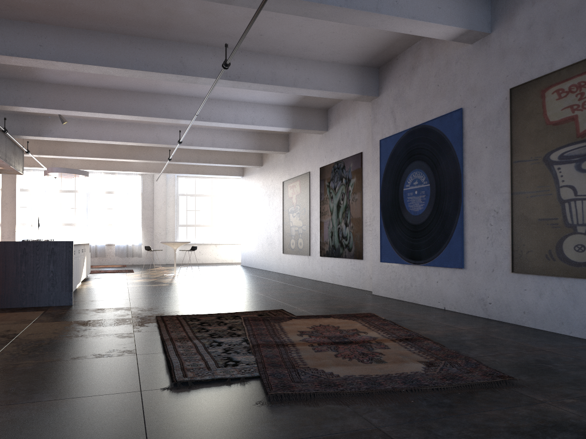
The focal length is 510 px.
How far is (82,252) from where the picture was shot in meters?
11.0

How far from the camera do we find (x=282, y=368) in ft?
11.9

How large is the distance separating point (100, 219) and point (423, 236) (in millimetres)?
16403

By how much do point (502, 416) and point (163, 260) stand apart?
19.8 meters

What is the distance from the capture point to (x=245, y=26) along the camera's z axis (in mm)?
7093

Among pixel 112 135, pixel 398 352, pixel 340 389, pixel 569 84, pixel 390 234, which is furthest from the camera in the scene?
pixel 112 135

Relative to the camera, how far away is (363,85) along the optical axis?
8.75 m

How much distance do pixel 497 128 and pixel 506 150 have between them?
334 mm

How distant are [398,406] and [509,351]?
186 cm

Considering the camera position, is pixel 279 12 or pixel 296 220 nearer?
pixel 279 12

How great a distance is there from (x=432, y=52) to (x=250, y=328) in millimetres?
4749

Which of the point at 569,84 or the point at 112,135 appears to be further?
the point at 112,135

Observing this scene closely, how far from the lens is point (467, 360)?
12.5ft

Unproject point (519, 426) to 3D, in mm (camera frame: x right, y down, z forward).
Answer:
(1049, 1003, 2595)

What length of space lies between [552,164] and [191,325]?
13.8 feet

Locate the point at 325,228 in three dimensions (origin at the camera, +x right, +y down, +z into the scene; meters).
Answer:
(0.26, -0.04, 11.69)

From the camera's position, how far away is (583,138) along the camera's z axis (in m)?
4.89

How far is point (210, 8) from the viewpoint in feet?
21.5

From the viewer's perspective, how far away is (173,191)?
21430mm

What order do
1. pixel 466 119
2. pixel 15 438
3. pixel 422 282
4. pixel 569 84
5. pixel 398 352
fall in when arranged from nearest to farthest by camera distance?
pixel 15 438
pixel 398 352
pixel 569 84
pixel 466 119
pixel 422 282

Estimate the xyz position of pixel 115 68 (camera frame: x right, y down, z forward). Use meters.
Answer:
(-2.90, -2.36, 7.37)

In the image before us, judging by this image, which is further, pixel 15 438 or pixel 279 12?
pixel 279 12

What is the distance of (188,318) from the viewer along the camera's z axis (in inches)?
243
